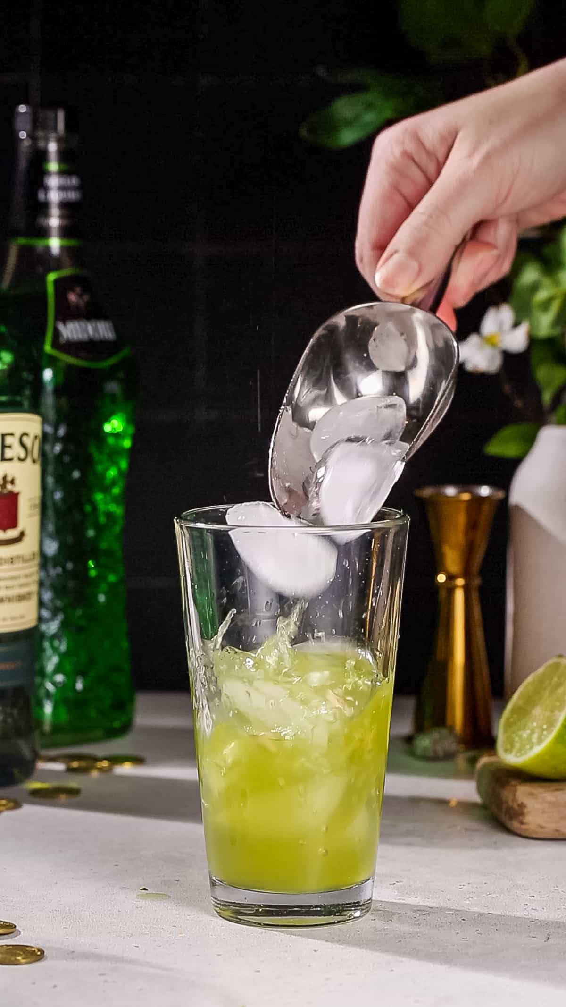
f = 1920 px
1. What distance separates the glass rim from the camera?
0.675 meters
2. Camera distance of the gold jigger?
0.914 meters
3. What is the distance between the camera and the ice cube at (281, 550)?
0.677 meters
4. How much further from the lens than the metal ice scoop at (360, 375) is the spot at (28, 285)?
0.162 meters
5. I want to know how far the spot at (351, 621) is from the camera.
0.693 meters
